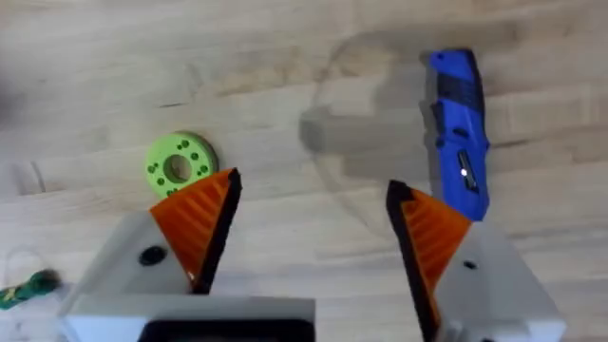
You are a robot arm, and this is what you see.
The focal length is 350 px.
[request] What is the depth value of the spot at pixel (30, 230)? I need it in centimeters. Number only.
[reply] 49.9
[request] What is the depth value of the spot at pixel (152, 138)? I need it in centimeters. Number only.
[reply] 44.8
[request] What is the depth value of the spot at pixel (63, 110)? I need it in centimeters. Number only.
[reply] 45.5
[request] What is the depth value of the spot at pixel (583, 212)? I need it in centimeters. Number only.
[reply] 40.1
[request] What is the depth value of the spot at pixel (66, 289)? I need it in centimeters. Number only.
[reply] 51.2
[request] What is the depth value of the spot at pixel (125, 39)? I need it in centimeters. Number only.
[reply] 42.7
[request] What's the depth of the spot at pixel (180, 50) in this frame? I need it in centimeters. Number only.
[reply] 42.2
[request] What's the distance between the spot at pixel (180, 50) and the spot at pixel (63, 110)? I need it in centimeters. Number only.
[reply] 18.3
